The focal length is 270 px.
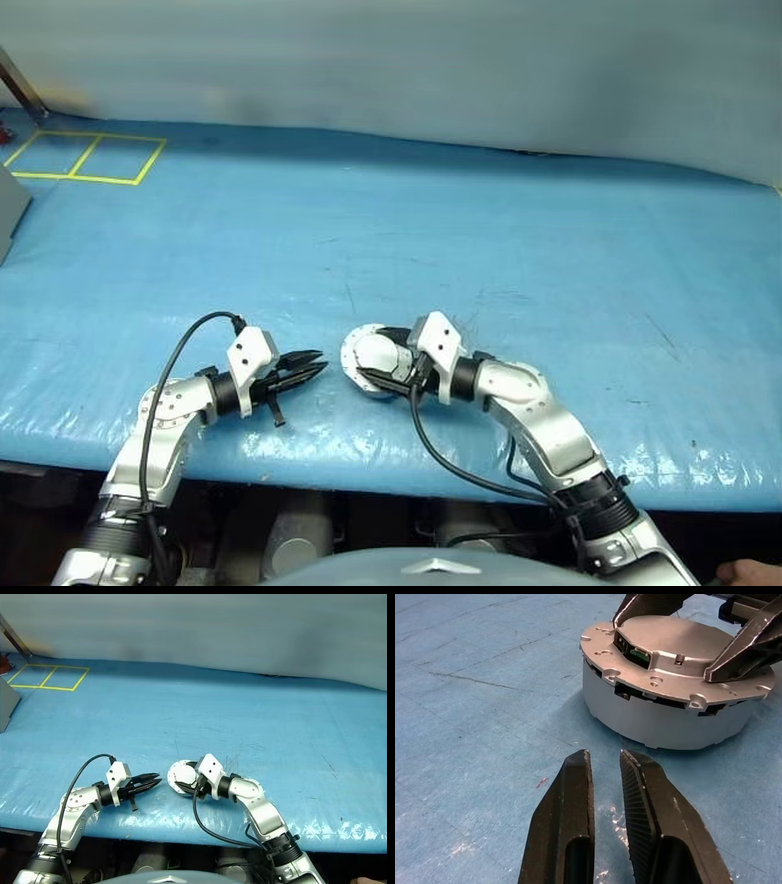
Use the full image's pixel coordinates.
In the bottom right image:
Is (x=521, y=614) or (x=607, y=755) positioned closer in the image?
(x=607, y=755)

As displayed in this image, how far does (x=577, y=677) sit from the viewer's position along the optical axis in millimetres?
184

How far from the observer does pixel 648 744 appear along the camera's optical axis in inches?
5.13

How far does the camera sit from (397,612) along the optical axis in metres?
0.247

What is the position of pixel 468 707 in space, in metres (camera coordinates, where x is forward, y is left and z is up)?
(0.158, 0.071, 0.019)

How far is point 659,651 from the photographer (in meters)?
0.117

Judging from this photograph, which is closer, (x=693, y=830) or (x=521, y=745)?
(x=693, y=830)

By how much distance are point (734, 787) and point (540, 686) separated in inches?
4.92

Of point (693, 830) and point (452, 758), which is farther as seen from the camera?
point (452, 758)

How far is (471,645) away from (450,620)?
58mm

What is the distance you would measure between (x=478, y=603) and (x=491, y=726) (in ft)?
0.623

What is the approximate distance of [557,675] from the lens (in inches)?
7.27

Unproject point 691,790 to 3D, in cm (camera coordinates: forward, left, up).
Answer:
(12.6, -4.8, -2.4)

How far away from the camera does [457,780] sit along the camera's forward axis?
12.2cm

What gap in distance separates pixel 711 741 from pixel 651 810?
7.7 centimetres

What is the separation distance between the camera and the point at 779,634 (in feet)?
0.352

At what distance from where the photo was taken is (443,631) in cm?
22.5
